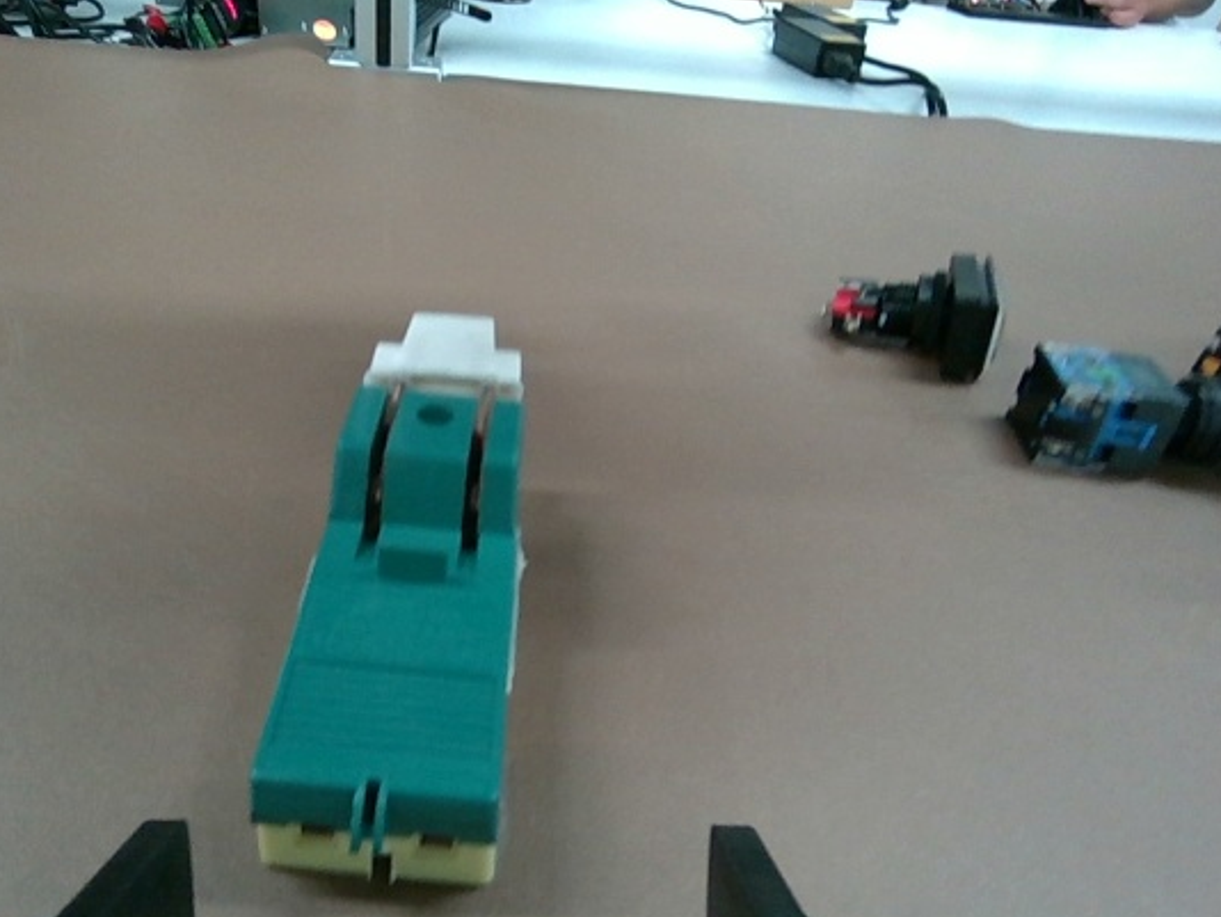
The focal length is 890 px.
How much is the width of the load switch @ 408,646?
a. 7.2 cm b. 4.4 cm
b. 4.4 cm
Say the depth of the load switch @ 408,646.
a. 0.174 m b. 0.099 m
a. 0.174 m
